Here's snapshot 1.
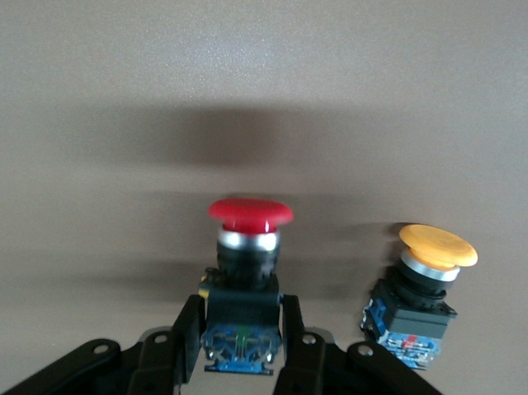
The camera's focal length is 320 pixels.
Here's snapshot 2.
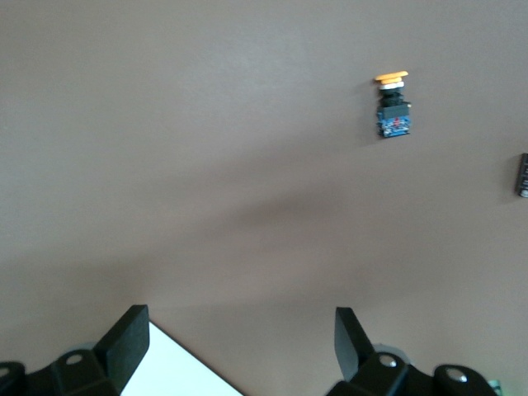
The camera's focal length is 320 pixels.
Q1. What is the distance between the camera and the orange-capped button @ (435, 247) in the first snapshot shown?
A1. About 16.7 cm.

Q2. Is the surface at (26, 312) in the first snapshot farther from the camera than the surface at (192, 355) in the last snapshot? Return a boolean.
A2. False

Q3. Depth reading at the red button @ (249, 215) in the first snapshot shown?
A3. About 15.2 cm.

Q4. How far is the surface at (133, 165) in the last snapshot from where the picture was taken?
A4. About 46.1 cm.

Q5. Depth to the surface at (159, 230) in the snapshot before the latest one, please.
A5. About 18.1 cm.

